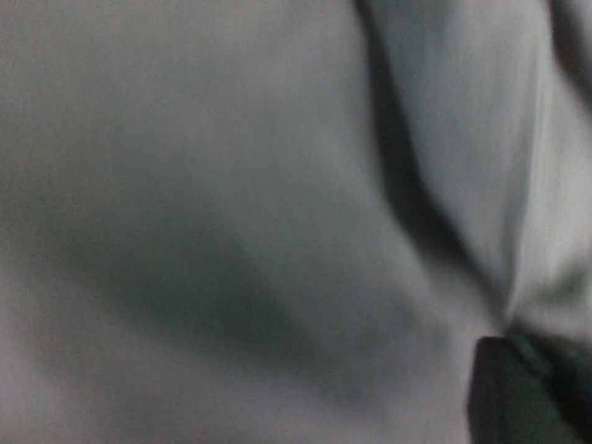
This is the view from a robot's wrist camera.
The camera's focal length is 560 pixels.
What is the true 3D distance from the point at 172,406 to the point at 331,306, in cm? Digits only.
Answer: 4.5
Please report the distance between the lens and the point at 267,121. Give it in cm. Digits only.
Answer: 13.7
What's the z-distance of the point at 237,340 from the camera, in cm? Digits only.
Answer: 13.7
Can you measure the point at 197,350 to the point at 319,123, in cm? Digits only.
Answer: 6.3
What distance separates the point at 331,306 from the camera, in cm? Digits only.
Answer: 13.8
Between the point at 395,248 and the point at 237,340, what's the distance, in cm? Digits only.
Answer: 4.5
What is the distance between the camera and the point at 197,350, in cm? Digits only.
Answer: 13.5
